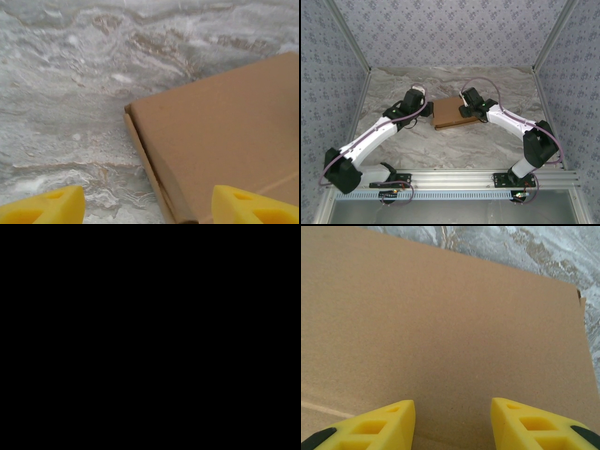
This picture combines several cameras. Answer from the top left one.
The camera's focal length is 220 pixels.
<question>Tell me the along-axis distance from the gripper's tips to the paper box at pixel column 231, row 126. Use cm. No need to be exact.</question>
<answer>15</answer>
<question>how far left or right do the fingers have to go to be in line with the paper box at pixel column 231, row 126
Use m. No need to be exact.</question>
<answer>right: 0.10</answer>
